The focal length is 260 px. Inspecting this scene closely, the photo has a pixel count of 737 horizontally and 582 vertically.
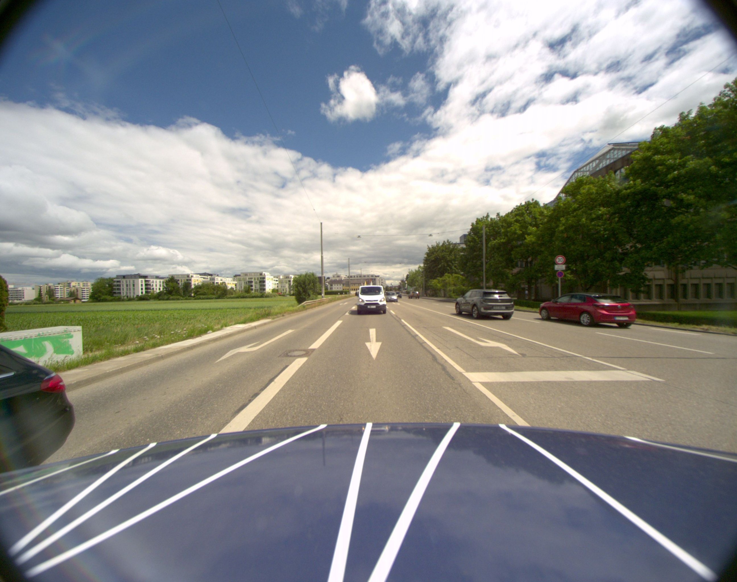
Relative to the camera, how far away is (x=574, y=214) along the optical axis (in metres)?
24.0

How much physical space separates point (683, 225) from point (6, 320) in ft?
134

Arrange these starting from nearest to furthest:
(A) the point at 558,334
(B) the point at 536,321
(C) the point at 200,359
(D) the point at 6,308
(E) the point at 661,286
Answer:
(C) the point at 200,359 → (A) the point at 558,334 → (B) the point at 536,321 → (D) the point at 6,308 → (E) the point at 661,286

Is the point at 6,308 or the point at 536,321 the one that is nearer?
the point at 536,321

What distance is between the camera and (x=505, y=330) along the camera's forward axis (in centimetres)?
1047

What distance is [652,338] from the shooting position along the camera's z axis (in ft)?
28.6

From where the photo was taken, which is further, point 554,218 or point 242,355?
point 554,218

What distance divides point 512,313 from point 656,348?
464 centimetres

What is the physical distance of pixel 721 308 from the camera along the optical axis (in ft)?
91.8

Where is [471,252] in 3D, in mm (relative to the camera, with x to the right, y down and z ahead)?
(14734, -5969, 37414)

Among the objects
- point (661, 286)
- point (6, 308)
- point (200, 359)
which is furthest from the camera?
point (661, 286)

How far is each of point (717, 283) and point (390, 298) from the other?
119 ft

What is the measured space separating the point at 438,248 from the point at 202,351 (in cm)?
6567

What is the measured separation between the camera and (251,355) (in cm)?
701

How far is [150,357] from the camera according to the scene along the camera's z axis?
6.42m

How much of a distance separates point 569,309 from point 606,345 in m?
4.85

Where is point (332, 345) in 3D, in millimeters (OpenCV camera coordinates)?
(-1178, 1612, 8064)

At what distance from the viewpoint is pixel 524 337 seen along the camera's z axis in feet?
29.2

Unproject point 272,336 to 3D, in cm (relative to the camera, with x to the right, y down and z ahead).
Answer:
(-369, 160, 981)

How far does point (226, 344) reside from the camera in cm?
845

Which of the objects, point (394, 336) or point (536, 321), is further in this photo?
point (536, 321)

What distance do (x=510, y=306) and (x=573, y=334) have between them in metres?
2.44

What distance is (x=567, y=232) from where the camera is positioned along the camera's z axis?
20.8 meters
